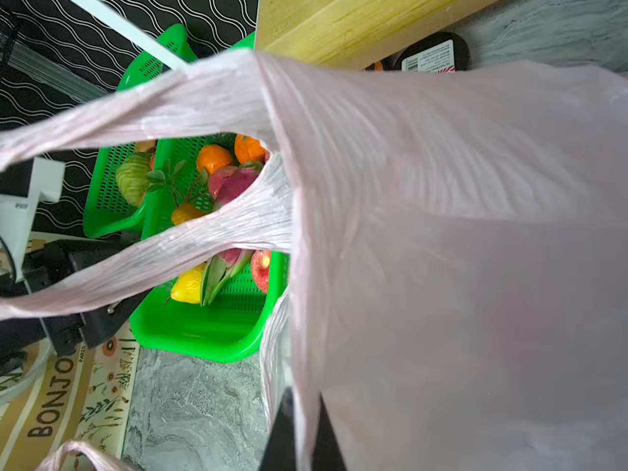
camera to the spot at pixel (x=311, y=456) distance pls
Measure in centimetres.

7.0 centimetres.

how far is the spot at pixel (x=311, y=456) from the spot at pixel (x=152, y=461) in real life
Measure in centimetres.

53.7 centimetres.

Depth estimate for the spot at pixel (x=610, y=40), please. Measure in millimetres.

268 millimetres.

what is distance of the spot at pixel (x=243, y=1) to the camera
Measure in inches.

21.7 inches.

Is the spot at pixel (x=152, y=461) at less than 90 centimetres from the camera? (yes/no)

Yes.

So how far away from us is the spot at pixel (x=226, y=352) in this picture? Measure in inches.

12.1 inches.

